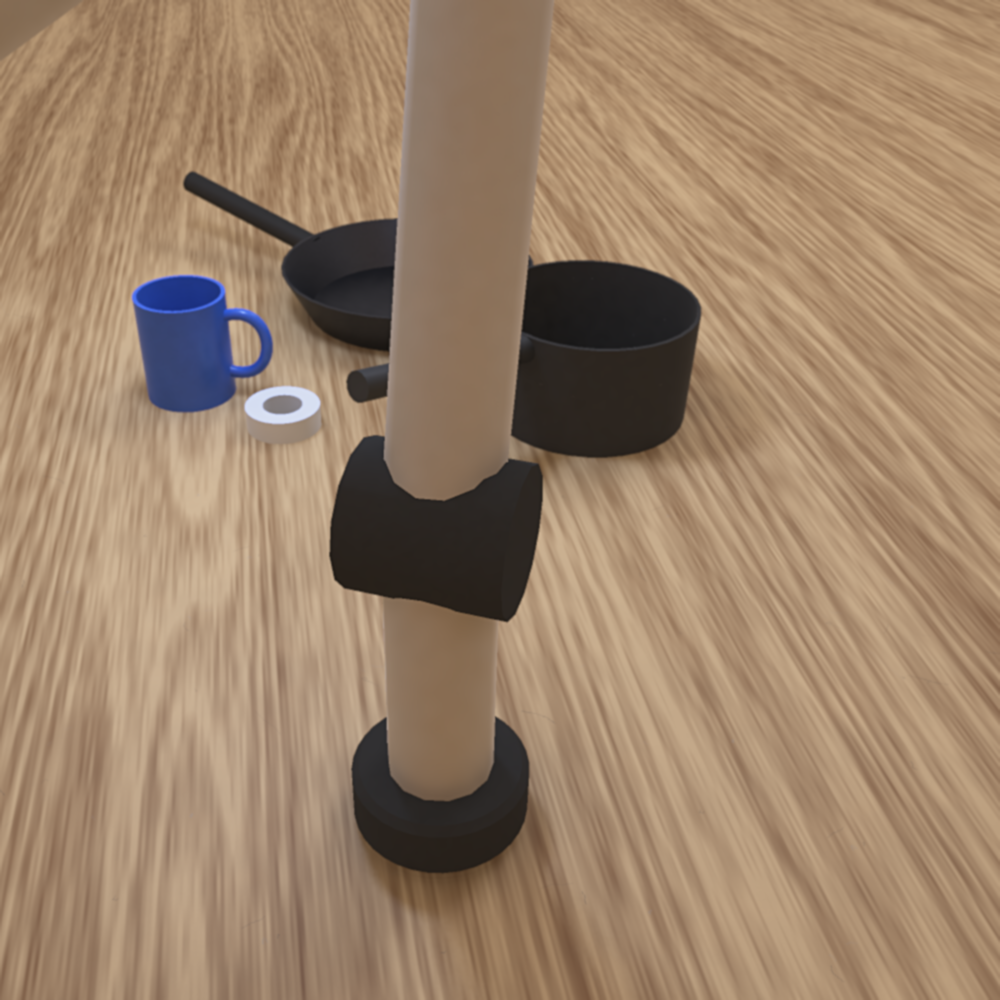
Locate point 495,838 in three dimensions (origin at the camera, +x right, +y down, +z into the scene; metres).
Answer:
(-0.002, 0.169, 0.570)

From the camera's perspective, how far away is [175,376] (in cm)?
91.9

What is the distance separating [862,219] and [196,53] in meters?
1.154

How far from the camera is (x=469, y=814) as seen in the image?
1.841 ft

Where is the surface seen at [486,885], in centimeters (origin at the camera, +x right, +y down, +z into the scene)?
(-0.7, 19.2, 56.9)

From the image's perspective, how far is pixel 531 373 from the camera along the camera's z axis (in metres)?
0.873

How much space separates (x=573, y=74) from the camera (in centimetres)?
185.2

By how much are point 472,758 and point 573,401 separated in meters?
0.378

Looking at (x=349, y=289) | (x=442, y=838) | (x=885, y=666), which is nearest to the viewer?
(x=442, y=838)

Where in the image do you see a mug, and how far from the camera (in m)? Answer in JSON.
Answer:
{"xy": [192, 342], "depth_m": 0.905}

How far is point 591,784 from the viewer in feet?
2.048

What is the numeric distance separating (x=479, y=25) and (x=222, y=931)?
0.417 metres

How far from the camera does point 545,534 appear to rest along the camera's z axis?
813 millimetres

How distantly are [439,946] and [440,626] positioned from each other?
15.9 centimetres

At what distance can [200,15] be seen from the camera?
6.971 ft

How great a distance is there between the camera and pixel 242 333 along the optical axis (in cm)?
105.9

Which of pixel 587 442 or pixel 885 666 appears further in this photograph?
pixel 587 442

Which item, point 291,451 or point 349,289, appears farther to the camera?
point 349,289
